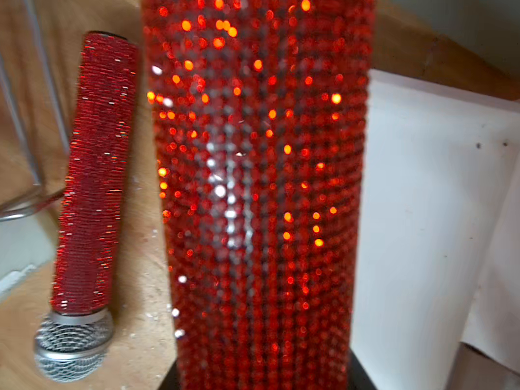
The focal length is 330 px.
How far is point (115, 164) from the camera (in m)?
0.24
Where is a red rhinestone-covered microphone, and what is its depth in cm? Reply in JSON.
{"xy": [258, 45], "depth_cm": 5.3}
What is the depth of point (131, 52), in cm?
24.2
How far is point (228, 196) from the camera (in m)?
0.06
